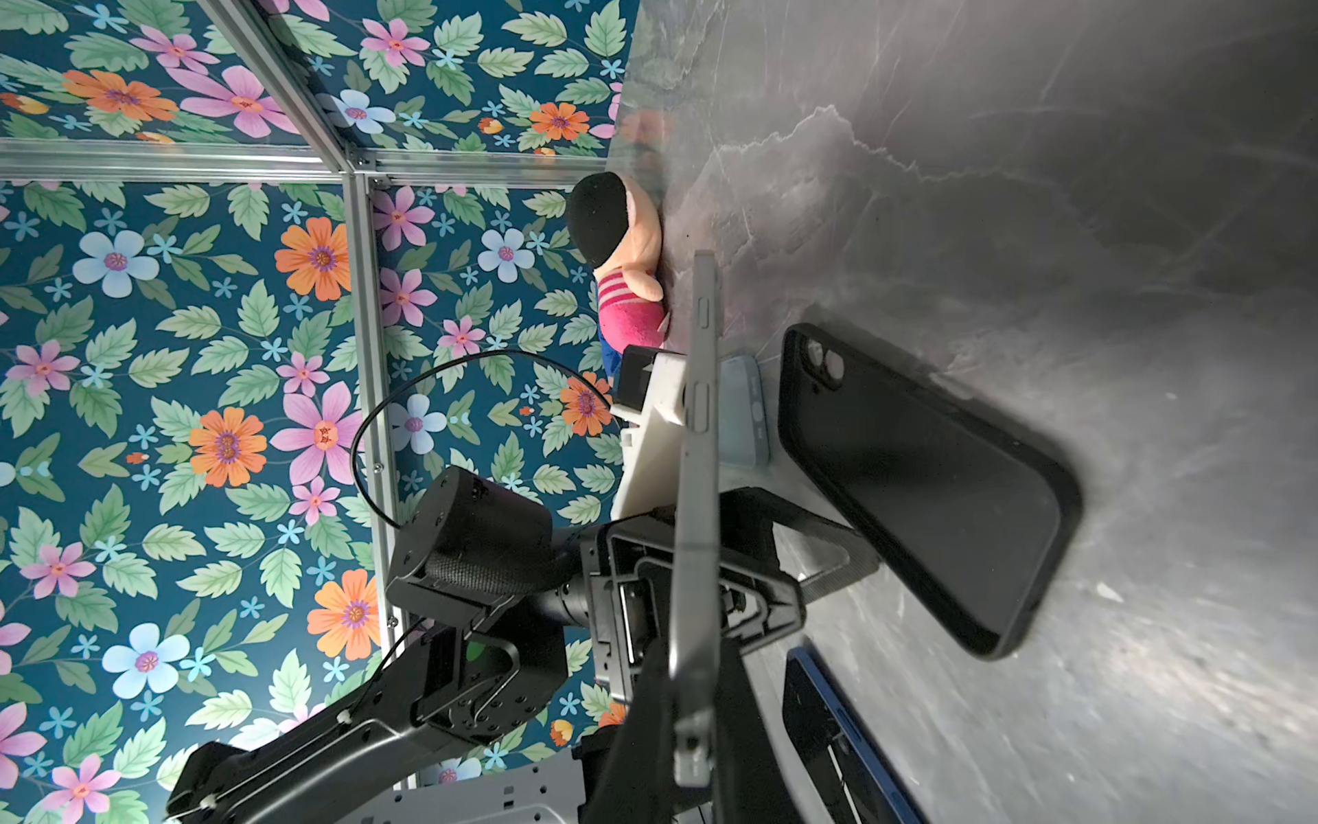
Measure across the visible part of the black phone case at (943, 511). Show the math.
Physical size ≈ 15.4 cm
Endpoints: (779, 406), (1049, 579)
Size in the image = √((1049 - 779)² + (579 - 406)²) = 321 px
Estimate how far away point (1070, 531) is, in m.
0.133
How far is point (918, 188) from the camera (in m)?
0.172
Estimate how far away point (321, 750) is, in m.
0.270
